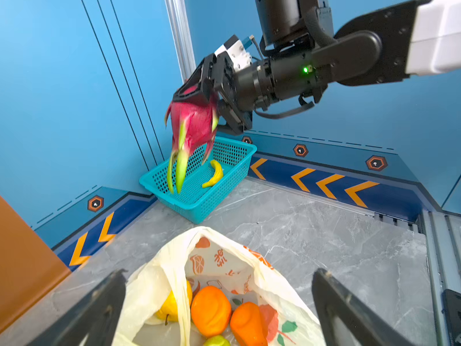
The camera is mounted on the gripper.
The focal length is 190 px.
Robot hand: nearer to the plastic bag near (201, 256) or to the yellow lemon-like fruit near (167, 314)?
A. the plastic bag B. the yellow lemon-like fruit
A
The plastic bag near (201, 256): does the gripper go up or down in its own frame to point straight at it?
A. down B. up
A
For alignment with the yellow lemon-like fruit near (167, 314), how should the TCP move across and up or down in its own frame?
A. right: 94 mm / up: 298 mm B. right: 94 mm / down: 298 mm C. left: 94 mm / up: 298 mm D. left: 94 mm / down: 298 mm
D
